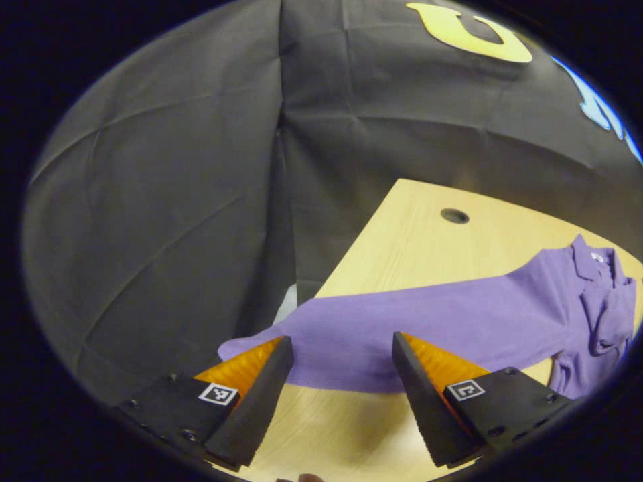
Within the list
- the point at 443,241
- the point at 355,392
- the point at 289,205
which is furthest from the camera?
the point at 289,205

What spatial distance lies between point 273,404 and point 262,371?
0.084 ft

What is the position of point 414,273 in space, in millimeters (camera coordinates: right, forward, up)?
(119, 254, -47)

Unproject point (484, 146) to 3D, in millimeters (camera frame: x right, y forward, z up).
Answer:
(388, 361, 268)

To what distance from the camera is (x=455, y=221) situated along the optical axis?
34.3 centimetres

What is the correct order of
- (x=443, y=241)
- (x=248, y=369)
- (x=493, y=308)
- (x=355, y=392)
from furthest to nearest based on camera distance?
(x=443, y=241) → (x=493, y=308) → (x=355, y=392) → (x=248, y=369)

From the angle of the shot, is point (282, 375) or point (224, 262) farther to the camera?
point (224, 262)

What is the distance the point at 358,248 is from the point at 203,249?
0.441 metres

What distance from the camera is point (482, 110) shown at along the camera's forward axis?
0.308 meters

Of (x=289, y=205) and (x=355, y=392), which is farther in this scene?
(x=289, y=205)

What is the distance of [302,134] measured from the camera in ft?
2.149

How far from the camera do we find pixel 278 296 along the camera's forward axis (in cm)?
88.1

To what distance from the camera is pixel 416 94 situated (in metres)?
0.387

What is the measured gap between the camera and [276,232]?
2.628 ft

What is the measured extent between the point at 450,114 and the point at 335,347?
590 millimetres

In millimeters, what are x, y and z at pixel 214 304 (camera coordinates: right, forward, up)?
(-332, 575, -215)

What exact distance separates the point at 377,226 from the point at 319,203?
0.474 m

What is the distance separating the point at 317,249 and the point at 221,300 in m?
0.462

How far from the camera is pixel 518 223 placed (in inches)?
12.24

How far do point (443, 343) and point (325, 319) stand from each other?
0.393ft

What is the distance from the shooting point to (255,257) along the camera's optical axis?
0.719 meters

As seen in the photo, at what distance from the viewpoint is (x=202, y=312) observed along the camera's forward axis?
53.5 centimetres

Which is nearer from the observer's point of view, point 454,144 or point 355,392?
point 355,392
